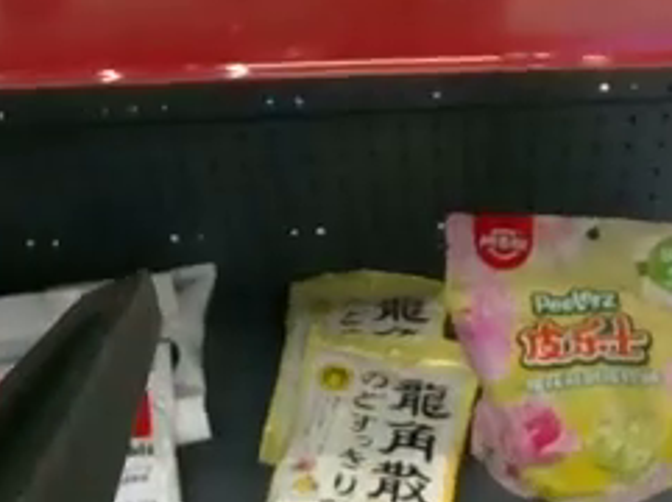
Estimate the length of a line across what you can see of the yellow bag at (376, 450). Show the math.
True span ~ 11.6 cm
Endpoints: (293, 435), (458, 465)
Span in pixels = sqrt((458 - 293)**2 + (465 - 435)**2) = 168 px
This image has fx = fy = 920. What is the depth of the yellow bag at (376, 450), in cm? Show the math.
Depth = focal length * true span / span in pixels = 920 * 11.6 / 168 = 63.5 cm
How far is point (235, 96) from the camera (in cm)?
66.5
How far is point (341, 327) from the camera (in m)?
0.72
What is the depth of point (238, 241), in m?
0.76
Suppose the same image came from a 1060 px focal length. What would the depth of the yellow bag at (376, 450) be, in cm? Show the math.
Depth = focal length * true span / span in pixels = 1060 * 11.6 / 168 = 73.2 cm
